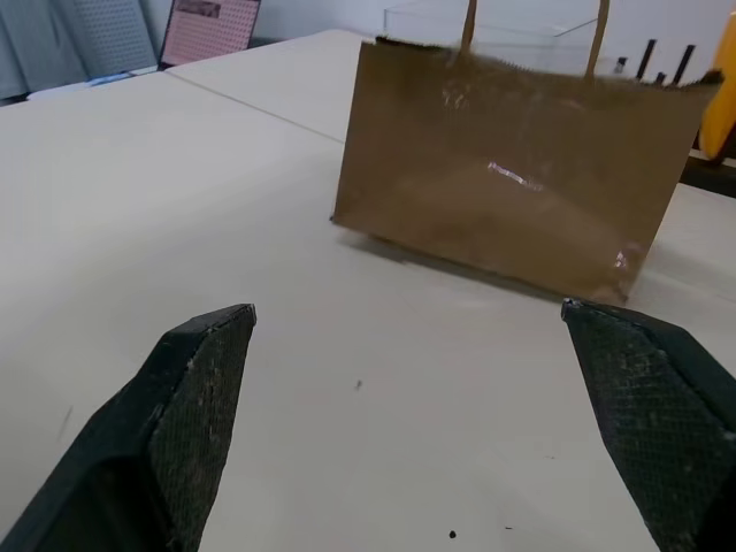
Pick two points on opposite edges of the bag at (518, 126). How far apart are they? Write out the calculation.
True size ≈ 19.4 cm
Opposite edges: (357, 78), (678, 175)
Apparent size = sqrt((678 - 357)^2 + (175 - 78)^2) = 335 px
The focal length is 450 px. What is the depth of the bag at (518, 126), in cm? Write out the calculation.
Distance = focal length * true size / apparent size = 450 * 19.4 / 335 = 26.1 cm
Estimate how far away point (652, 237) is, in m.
0.252
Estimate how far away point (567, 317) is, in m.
0.099
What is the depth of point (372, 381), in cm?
23.7
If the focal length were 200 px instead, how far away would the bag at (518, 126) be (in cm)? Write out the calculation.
Distance = focal length * true size / apparent size = 200 * 19.4 / 335 = 11.6 cm
